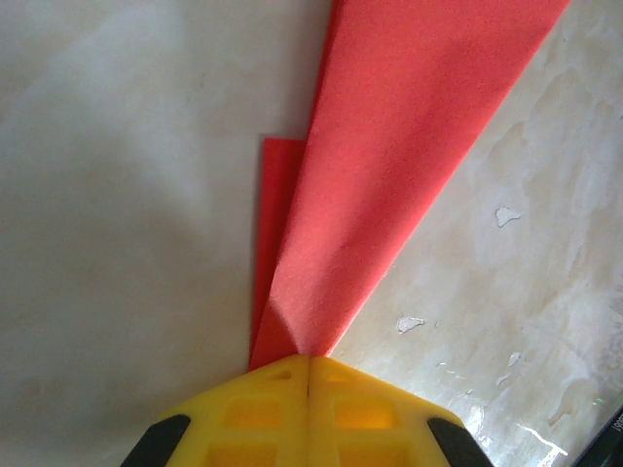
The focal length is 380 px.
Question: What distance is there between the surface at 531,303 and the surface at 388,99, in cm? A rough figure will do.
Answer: 12 centimetres

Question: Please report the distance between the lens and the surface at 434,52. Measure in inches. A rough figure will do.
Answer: 3 inches

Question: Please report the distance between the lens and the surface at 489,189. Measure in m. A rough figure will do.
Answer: 0.12 metres

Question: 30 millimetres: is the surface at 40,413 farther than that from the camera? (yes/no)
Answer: yes

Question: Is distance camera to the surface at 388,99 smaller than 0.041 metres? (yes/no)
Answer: no

